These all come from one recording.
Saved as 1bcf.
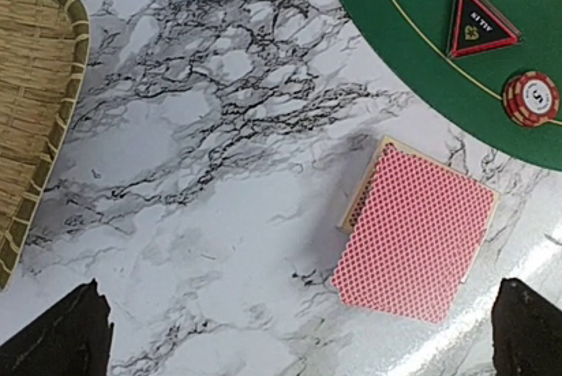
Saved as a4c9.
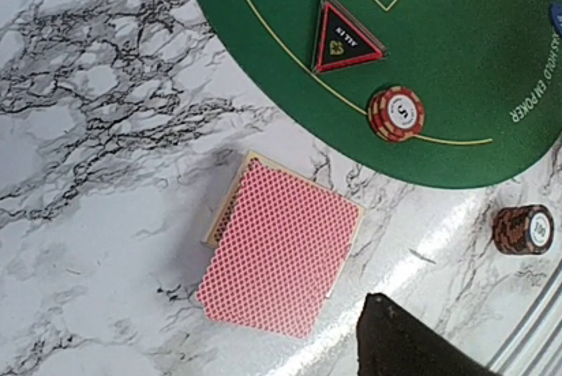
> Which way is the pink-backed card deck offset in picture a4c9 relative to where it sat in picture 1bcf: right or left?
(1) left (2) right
1
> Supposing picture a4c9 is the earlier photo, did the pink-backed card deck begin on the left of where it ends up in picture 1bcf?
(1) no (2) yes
2
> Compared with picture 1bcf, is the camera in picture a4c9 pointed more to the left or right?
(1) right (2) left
1
